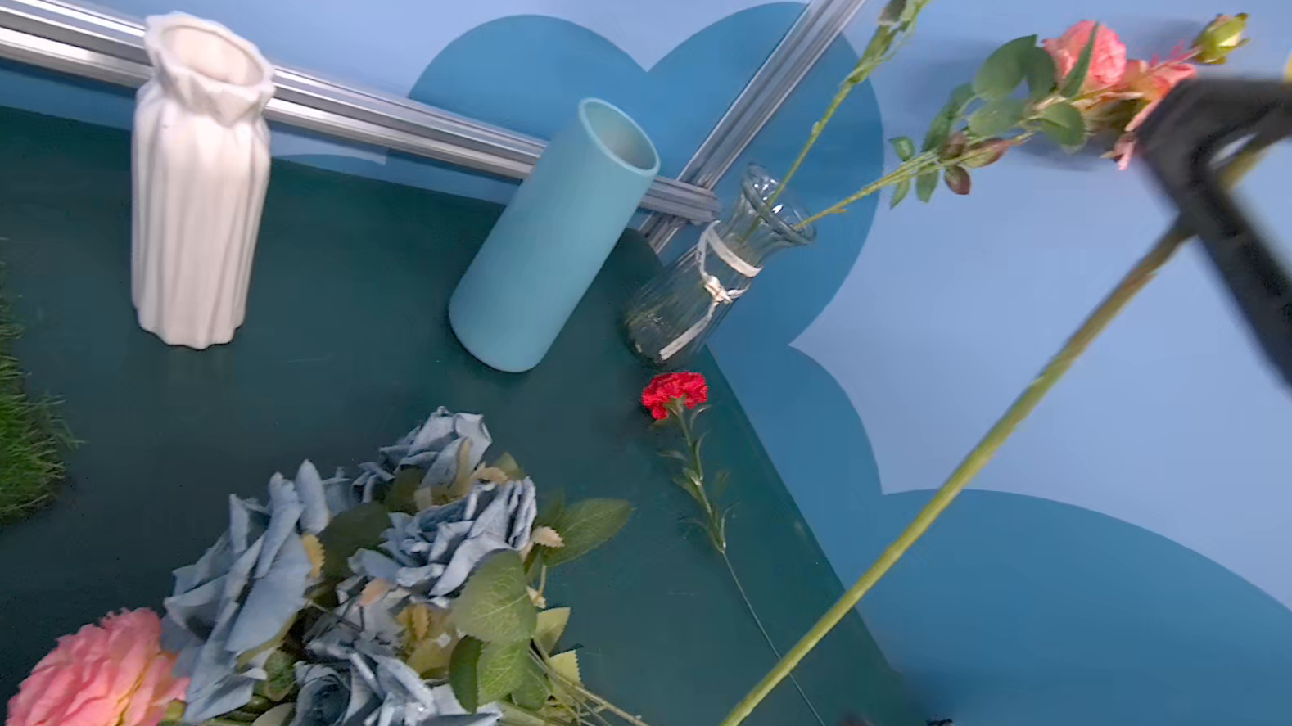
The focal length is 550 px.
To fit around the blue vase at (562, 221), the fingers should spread 0.08 m.
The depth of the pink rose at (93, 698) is 0.21 m.
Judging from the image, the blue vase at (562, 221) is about 0.22 m long.
